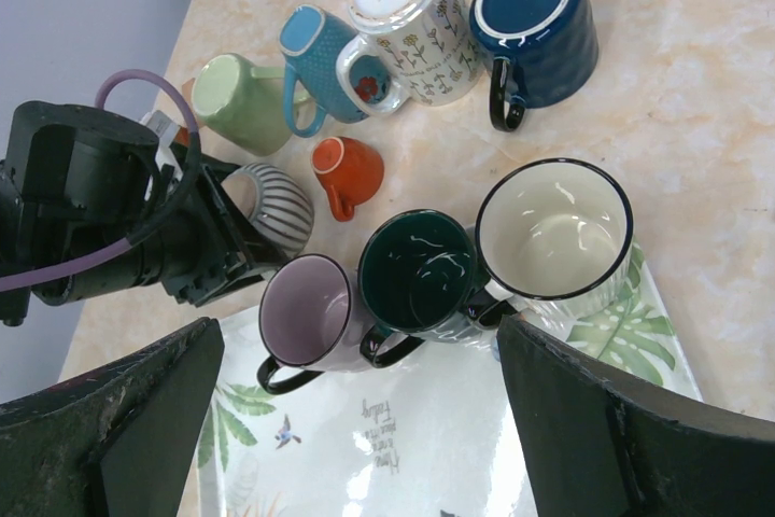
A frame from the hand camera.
In the camera image, does the mug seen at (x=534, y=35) fail to be on the gripper's right?
A: no
B: yes
Answer: A
Would the left-right distance between the mug and the orange cup start shrinking if the mug rolled toward the left of the picture?
A: yes
B: no
Answer: A
From the viewpoint of someone standing in front of the camera but facing toward the lens, on which side, left or right, does the handle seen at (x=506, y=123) sit relative to the orange cup?
A: right
B: left
Answer: B
